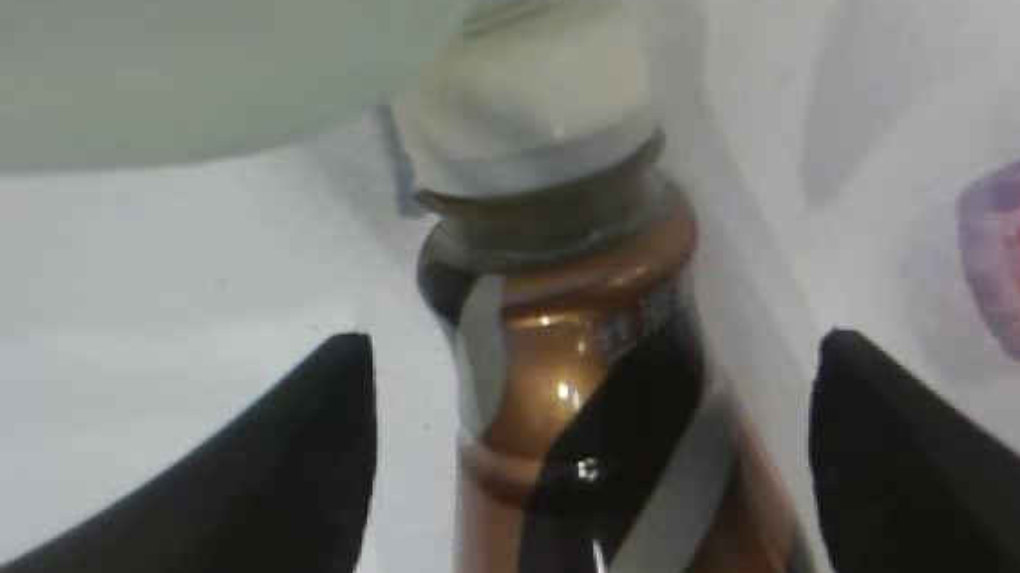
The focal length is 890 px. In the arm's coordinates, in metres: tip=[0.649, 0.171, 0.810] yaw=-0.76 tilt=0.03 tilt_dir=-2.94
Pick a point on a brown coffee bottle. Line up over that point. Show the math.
Brown coffee bottle: at (621, 499)
Where the gripper would land: (596, 397)
Offset right in the image ≈ 0.003 m
Offset up in the image ≈ -0.006 m
Image right, in the arm's axes = (cos(yaw), sin(yaw)) = (cos(-0.76), sin(-0.76)) = (0.725, -0.689)
Image up, in the arm's axes = (-sin(yaw), cos(yaw)) = (0.689, 0.725)
Move = offset right × image right + offset up × image up = 0.003 × (0.725, -0.689) + (-0.006) × (0.689, 0.725) = (-0.002, -0.006) m
New position = tip + move = (0.649, 0.171) + (-0.002, -0.006) = (0.647, 0.165) m
Length of the move = √((-0.002)² + (-0.006)²) = 0.006 m
Lined up to begin with (within 0.02 m)? 0.006 < 0.02, so yes
